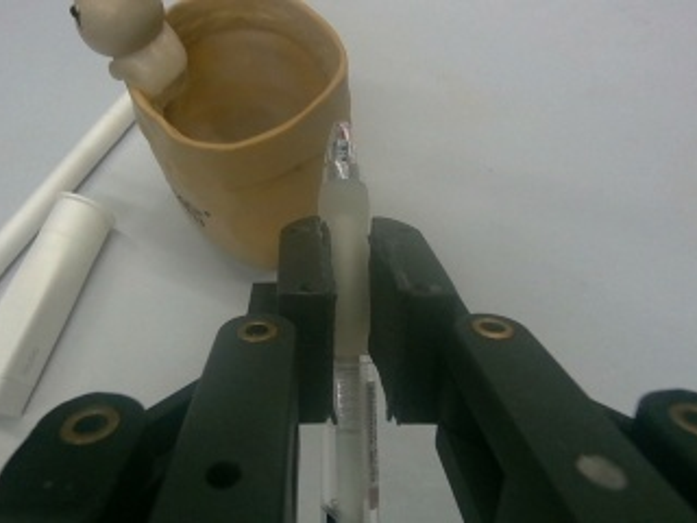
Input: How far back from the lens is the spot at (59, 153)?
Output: 235 millimeters
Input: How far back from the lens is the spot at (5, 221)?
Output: 216 millimeters
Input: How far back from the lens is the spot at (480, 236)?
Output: 204 millimeters
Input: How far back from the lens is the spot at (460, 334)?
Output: 74 millimeters
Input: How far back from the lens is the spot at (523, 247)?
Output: 201 millimeters
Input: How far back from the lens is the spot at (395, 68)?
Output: 254 millimeters
